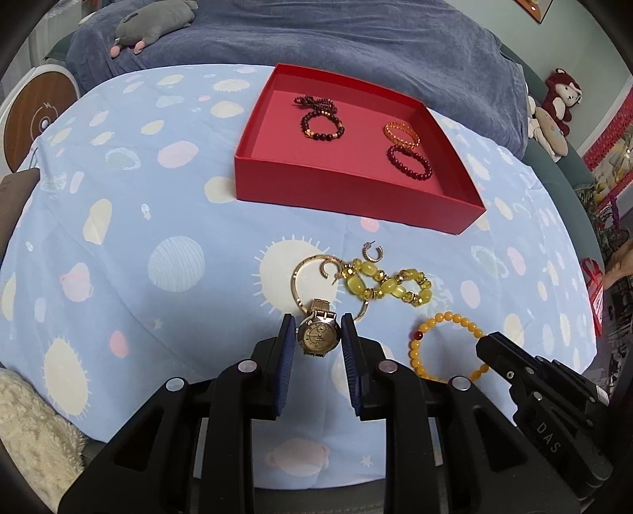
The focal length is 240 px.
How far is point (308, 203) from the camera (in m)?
0.205
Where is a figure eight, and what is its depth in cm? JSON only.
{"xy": [390, 283], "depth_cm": 18.7}
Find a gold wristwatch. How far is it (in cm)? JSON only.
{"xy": [318, 336], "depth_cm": 12.1}
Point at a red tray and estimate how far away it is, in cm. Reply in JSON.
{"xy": [348, 194], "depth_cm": 19.3}
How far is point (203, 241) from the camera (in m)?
0.176
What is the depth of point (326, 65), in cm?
65.4
